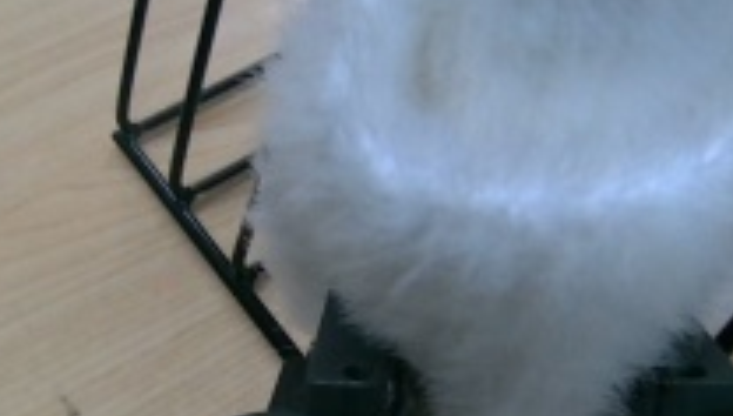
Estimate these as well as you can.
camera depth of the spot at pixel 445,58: 8.2 centimeters
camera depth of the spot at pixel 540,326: 7.9 centimeters
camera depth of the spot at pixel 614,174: 8.0 centimeters
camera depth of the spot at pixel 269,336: 18.0 centimeters
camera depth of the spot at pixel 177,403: 17.3 centimeters
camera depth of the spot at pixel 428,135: 8.1 centimeters
